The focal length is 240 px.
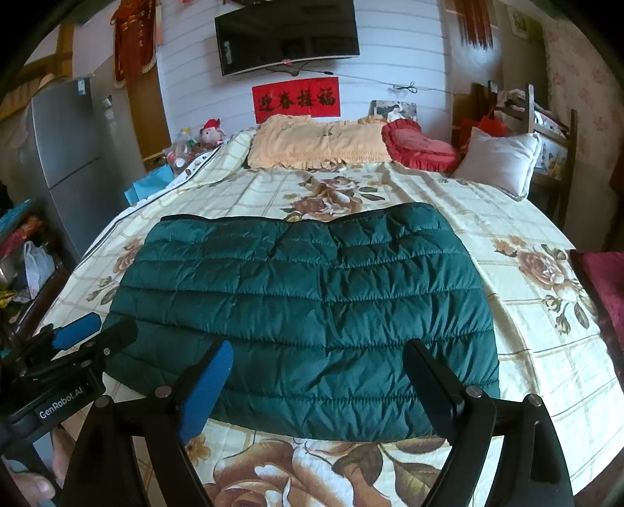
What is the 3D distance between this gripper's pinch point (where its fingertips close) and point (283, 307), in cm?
7.6

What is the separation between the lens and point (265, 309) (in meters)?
0.198

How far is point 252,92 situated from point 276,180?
84.1 centimetres

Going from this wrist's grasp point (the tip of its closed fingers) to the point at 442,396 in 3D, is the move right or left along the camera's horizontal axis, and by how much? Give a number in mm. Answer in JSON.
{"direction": "right", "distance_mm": 43}

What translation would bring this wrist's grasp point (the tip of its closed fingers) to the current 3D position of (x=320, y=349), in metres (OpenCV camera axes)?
(0.004, 0.021, 0.055)

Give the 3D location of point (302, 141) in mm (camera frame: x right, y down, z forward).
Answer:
(-57, -619, 972)

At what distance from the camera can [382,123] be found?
1.037m

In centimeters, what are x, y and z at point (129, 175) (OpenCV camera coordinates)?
(-151.0, -83.1, 139.6)

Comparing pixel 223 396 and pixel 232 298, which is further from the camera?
pixel 232 298

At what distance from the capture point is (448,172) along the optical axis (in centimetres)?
85.0

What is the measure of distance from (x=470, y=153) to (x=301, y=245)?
40.20 inches

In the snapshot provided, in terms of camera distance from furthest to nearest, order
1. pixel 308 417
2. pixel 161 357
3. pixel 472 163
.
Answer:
pixel 472 163
pixel 161 357
pixel 308 417

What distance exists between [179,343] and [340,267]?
173 millimetres

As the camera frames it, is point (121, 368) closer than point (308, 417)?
No

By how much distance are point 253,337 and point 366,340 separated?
0.091 meters

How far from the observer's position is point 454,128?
0.984 meters

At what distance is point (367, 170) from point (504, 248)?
665 mm

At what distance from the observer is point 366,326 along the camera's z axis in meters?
0.191

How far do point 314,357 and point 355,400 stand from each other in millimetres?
47

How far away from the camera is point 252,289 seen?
20.9 centimetres

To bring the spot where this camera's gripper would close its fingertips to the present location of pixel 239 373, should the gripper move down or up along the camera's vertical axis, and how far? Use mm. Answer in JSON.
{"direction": "down", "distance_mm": 39}

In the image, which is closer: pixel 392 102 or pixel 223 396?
pixel 223 396

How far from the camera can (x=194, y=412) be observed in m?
0.066

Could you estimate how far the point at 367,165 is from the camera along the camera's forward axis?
93.1 cm

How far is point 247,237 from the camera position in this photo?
265 millimetres

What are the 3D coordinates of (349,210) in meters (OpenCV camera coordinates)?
(0.076, -0.143, 0.502)

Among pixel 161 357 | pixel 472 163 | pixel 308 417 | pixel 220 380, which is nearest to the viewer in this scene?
pixel 220 380
